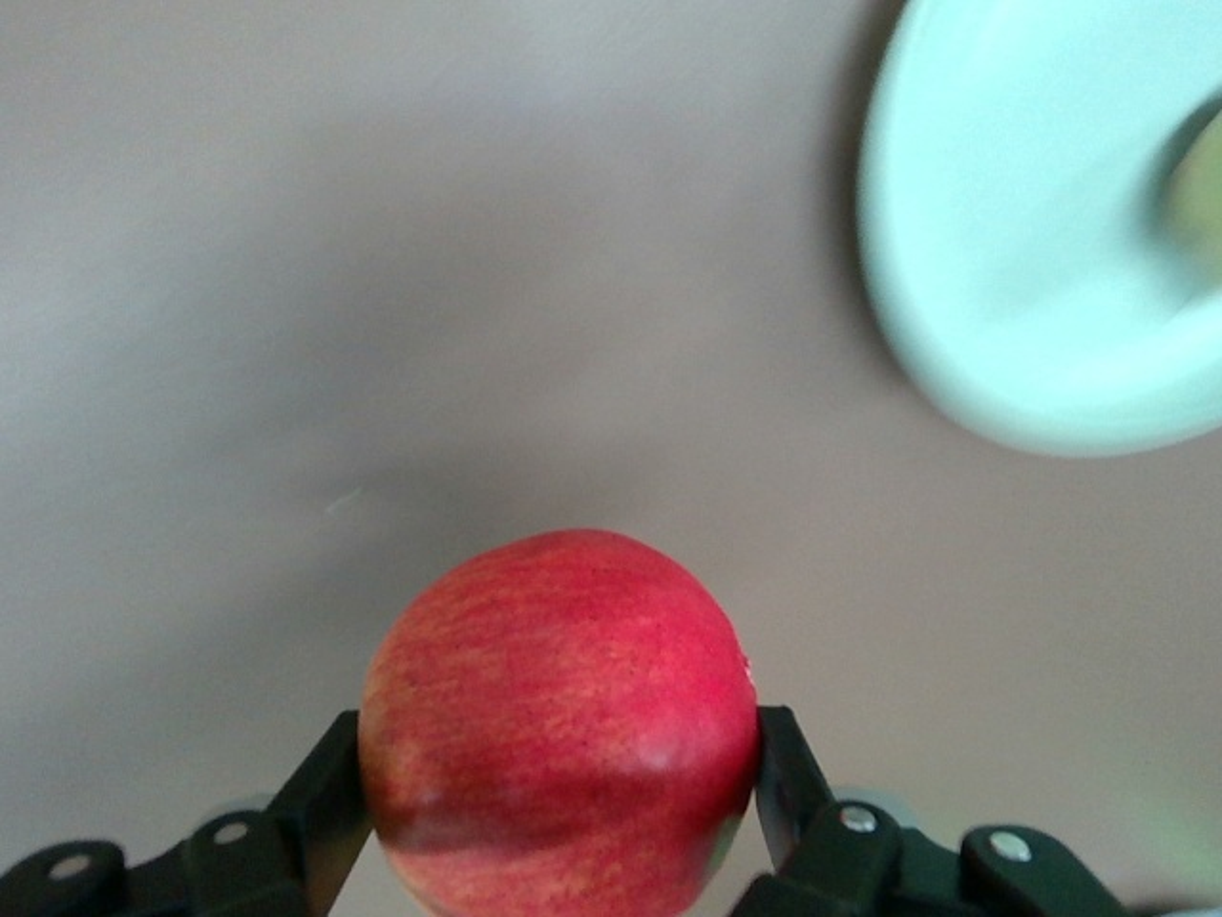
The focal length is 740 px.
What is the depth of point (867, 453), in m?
0.310
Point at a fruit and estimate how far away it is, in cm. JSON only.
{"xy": [562, 734], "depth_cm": 12.1}
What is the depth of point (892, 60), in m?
0.231
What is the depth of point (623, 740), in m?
0.123
